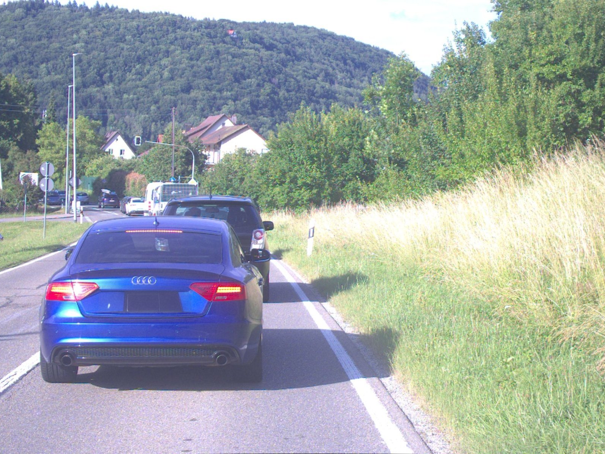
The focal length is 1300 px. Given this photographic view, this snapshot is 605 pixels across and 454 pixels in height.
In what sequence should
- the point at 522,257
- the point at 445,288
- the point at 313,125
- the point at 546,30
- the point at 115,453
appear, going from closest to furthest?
the point at 115,453 → the point at 522,257 → the point at 445,288 → the point at 546,30 → the point at 313,125

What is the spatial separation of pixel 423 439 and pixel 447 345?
9.66 feet

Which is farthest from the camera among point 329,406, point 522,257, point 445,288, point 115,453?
point 445,288

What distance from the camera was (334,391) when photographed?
10518 mm

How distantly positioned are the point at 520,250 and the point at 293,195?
181 feet

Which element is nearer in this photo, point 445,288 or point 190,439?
point 190,439

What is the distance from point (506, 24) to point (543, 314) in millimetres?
32707

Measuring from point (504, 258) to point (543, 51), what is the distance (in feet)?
82.9

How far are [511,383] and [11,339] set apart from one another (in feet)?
22.0

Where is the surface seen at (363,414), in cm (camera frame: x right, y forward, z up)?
(44, 932, -134)

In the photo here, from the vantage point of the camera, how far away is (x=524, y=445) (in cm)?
745

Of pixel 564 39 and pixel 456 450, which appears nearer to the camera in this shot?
pixel 456 450

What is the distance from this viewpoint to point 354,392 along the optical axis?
10.4 m

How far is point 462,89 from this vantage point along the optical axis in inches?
1540

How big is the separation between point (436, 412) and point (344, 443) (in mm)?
1414

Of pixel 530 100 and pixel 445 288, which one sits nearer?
pixel 445 288

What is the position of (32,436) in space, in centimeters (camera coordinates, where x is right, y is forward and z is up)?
(-179, 856, -137)

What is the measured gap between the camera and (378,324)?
15143mm

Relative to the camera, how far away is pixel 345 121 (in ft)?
242

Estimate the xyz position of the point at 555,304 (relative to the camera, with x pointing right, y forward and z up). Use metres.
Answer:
(2.72, 13.96, -0.83)

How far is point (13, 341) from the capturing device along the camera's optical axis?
550 inches

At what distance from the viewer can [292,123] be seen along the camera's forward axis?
246ft

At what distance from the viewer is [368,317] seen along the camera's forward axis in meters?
16.2
